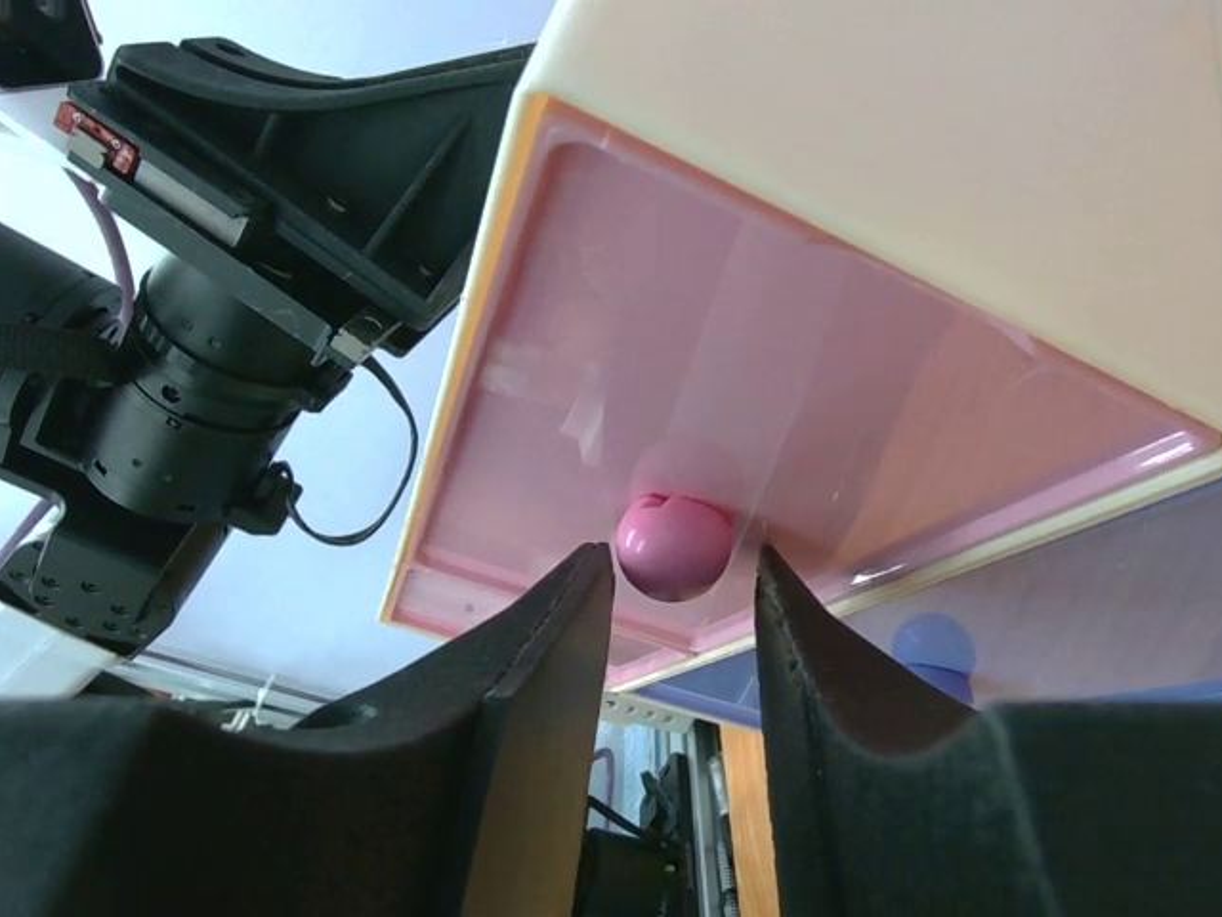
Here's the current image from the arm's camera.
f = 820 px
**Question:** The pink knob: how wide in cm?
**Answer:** 1.9

